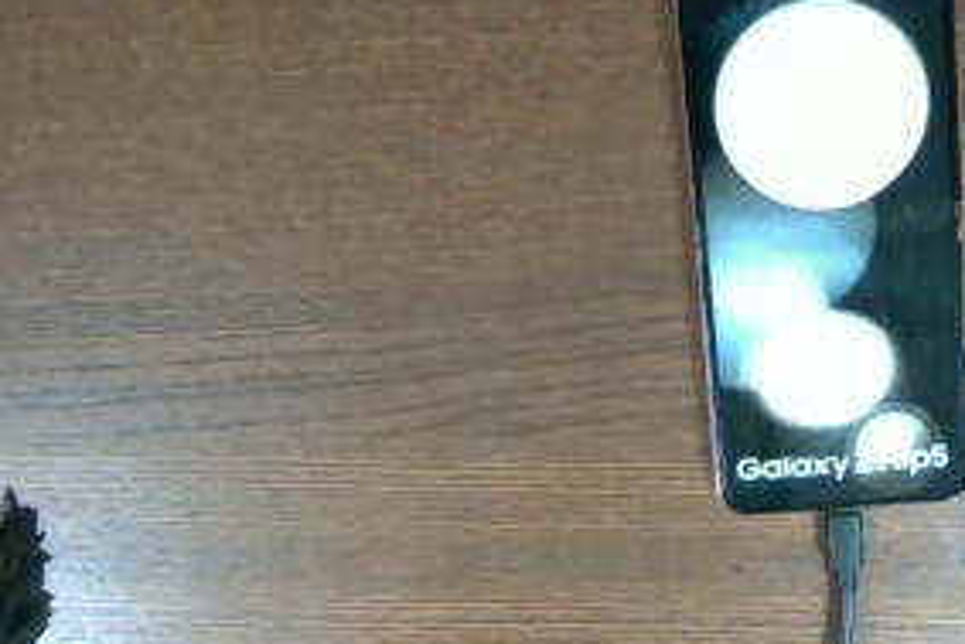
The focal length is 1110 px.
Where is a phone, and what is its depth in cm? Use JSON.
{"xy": [820, 86], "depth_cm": 29.4}
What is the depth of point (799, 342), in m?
0.309
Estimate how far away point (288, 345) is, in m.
0.327
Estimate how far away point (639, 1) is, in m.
0.300
